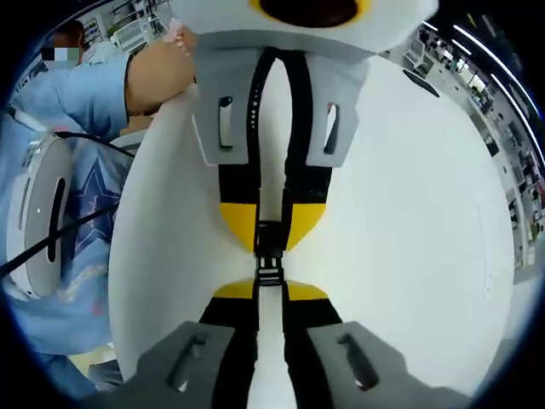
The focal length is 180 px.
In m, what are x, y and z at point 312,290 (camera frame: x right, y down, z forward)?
(0.023, 0.049, 0.092)

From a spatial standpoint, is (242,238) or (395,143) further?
(395,143)

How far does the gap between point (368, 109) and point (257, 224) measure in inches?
9.40

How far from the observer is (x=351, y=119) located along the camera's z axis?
8.0 centimetres

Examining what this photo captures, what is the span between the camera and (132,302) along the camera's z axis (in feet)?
0.352

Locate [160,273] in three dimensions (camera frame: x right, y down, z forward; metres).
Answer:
(-0.094, 0.058, 0.122)

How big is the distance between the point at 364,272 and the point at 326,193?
8.6cm

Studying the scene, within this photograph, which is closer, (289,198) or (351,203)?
(289,198)

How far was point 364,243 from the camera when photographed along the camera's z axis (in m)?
0.142

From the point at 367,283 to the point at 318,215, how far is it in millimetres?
84

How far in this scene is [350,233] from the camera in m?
0.144

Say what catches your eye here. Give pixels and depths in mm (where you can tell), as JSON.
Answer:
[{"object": "light blue sleeve", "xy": [81, 94]}, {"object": "small black plastic buckle", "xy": [269, 256], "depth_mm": 130}]

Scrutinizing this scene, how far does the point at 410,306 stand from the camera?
0.118m

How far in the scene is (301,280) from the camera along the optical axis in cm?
12.9

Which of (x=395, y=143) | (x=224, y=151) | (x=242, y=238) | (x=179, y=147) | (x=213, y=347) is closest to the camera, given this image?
(x=213, y=347)

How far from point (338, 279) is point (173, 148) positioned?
205mm

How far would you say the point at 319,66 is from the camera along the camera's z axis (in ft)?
0.201

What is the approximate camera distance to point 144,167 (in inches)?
6.18
